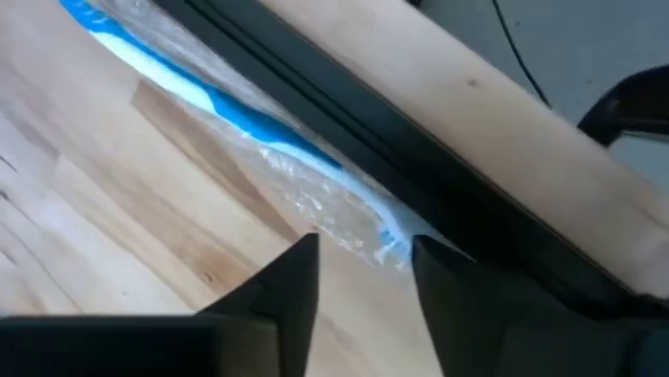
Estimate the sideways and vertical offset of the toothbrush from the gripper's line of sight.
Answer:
Approximately 3.9 cm to the left and 3.4 cm up.
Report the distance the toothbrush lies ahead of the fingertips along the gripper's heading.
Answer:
2.6 cm along the approach axis.
